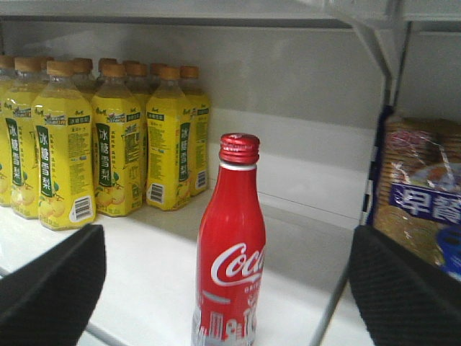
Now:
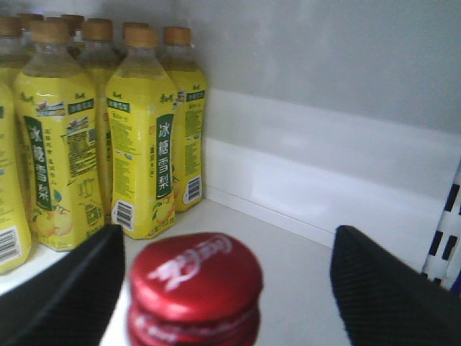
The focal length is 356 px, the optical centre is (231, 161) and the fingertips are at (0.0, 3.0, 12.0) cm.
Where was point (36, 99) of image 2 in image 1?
[107, 112]
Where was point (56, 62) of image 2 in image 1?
[118, 89]
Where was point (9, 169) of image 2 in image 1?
[88, 156]
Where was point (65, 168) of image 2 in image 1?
[122, 157]
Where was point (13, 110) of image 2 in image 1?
[92, 119]
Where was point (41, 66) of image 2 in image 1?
[109, 91]
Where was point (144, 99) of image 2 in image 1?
[173, 112]
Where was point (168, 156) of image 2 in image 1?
[186, 152]
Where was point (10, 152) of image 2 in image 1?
[89, 145]
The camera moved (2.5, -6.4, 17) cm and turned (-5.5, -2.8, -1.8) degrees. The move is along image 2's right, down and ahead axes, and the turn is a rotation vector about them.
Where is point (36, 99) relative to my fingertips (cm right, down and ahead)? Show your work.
Match in image 1: (107, 112)
Lens distortion: small
Without the rotation = (107, 112) rotated by (5.5, 2.8, 1.8) degrees = (126, 74)
Shift in x = 126 - 36 = 90 px
Pixels from centre = 126 - 231 = -105 px
Depth = (focal length * move right - pixels from centre * move ahead) / shift = (356 * 2.5 - (-105) * 17) / 90 = (890 - (-1785)) / 90 = 2675 / 90 = 29.7 cm
Right of the camera = (x - centre x) * depth / focal length = (36 - 231) * 29.7 / 356 = -16.3 cm
Down from the camera = (y - centre y) * depth / focal length = (99 - 161) * 29.7 / 356 = -5.2 cm
From the fingertips = (right, down, depth) - fingertips = (-16.3, -5.2, 29.7) - (0.0, 3.0, 12.0) = (-16.3, -8.2, 17.7) cm
Is that point where the fingertips would close? no
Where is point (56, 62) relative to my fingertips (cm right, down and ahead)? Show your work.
Match in image 1: (118, 89)
Lens distortion: small
Without the rotation = (118, 89) rotated by (5.5, 2.8, 1.8) degrees = (137, 51)
Shift in x = 137 - 56 = 81 px
Pixels from centre = 137 - 231 = -94 px
Depth = (focal length * move right - pixels from centre * move ahead) / shift = (356 * 2.5 - (-94) * 17) / 81 = (890 - (-1598)) / 81 = 2488 / 81 = 30.7 cm
Right of the camera = (x - centre x) * depth / focal length = (56 - 231) * 30.7 / 356 = -15.1 cm
Down from the camera = (y - centre y) * depth / focal length = (62 - 161) * 30.7 / 356 = -8.5 cm
From the fingertips = (right, down, depth) - fingertips = (-15.1, -8.5, 30.7) - (0.0, 3.0, 12.0) = (-15.1, -11.5, 18.7) cm
Is that point where the fingertips would close? no
